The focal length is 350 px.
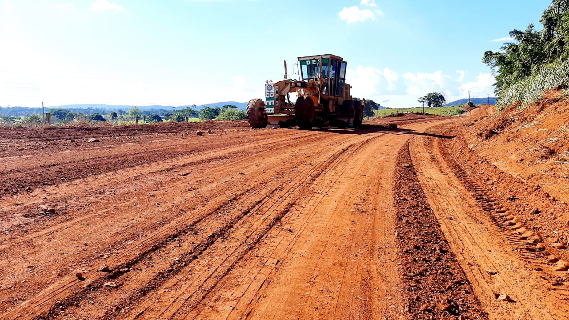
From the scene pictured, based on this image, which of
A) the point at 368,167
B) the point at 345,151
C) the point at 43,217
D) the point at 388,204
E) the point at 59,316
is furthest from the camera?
the point at 345,151

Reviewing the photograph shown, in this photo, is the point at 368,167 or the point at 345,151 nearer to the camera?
the point at 368,167

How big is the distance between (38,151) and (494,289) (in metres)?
10.1

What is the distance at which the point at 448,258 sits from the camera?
368cm

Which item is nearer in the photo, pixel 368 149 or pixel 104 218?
pixel 104 218

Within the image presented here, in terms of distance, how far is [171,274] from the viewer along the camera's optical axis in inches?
129

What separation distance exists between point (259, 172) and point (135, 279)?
433 centimetres

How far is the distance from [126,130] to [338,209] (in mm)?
13987

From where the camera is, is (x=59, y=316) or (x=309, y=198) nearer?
(x=59, y=316)

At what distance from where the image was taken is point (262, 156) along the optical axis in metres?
9.24

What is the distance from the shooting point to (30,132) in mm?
14289

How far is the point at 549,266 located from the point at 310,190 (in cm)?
343

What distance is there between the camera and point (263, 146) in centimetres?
1103

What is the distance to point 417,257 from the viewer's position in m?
3.68

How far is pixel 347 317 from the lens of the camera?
108 inches

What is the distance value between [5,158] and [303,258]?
7.89m

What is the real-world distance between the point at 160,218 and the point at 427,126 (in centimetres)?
2165

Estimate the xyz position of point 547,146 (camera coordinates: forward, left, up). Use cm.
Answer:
(743, -553, 28)

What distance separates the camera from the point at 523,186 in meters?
6.11

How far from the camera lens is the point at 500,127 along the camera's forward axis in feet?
38.9

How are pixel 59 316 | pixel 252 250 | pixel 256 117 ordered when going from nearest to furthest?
pixel 59 316 → pixel 252 250 → pixel 256 117

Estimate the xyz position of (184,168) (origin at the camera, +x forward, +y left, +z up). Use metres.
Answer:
(7.56, 2.14, -0.18)

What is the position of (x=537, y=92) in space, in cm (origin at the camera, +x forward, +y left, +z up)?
(1338, -957, 256)
